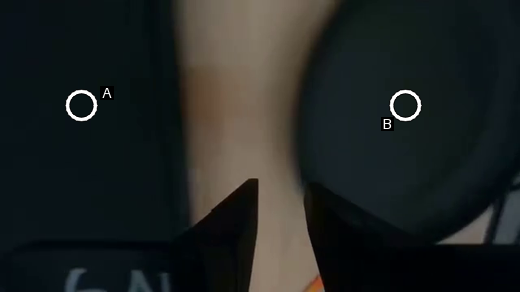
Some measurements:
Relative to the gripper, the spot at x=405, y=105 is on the right.
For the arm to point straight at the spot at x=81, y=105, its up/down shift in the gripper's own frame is twenty-seven millimetres up.
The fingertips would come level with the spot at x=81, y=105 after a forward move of fifty-two millimetres.
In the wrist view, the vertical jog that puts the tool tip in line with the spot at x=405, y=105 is fifteen millimetres up.
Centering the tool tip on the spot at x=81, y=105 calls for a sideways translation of one hundred fourteen millimetres to the left.
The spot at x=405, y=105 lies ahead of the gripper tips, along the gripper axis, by one hundred eighteen millimetres.
